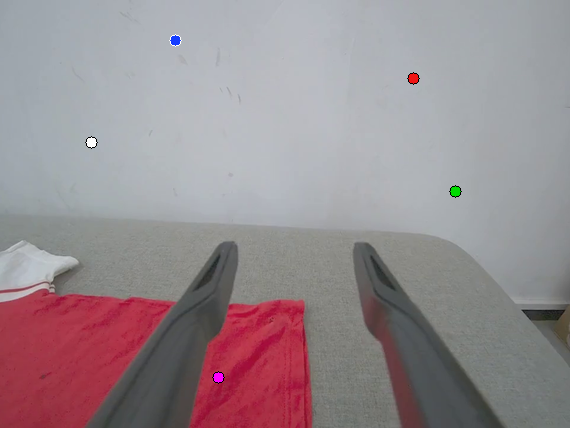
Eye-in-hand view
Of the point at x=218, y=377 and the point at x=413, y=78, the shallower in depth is the point at x=218, y=377.
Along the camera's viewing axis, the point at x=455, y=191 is 24.2 inches out.
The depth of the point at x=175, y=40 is 19.7 inches.
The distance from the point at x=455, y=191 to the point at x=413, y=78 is 10.2 inches.
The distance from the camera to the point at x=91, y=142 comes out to 23.6 inches.
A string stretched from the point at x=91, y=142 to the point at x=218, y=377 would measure 22.0 inches.
